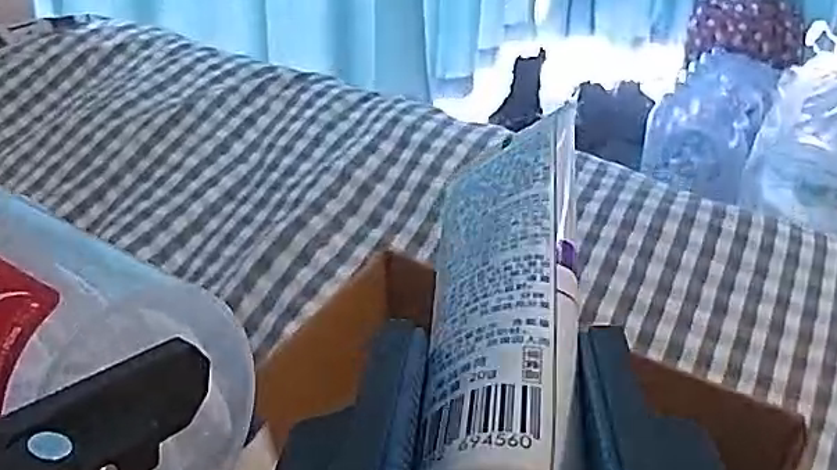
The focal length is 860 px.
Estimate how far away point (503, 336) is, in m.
0.114
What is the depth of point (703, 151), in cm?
178.6
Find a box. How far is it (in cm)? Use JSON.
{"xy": [755, 422], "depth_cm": 33.3}
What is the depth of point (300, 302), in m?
0.507
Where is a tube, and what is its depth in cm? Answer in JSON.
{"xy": [505, 345], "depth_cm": 11.2}
